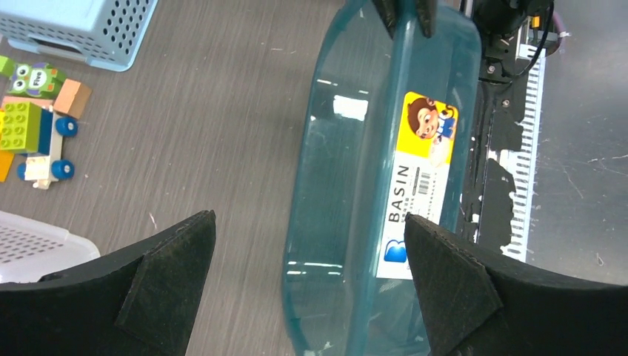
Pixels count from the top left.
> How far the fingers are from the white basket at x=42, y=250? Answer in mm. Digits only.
429
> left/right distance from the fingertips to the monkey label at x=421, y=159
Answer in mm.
right 75
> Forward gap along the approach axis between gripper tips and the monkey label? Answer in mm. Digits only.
66
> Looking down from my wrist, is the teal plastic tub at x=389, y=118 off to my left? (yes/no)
No.
